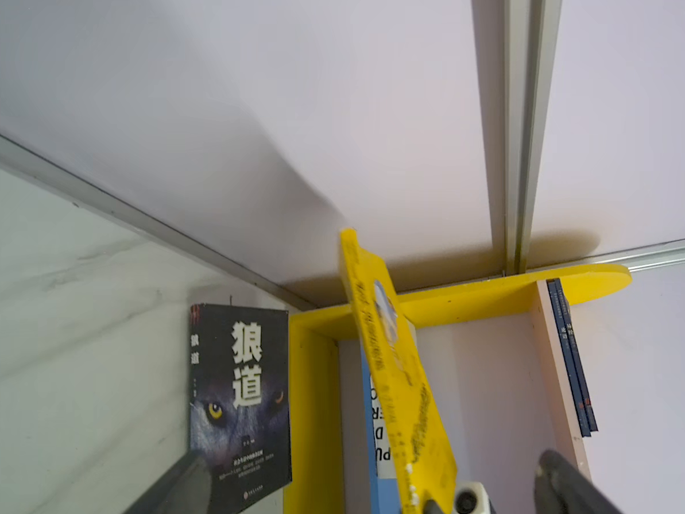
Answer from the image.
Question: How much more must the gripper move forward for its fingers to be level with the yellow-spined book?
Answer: Around 0.133 m.

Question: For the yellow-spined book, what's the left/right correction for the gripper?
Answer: Right by 0.038 m.

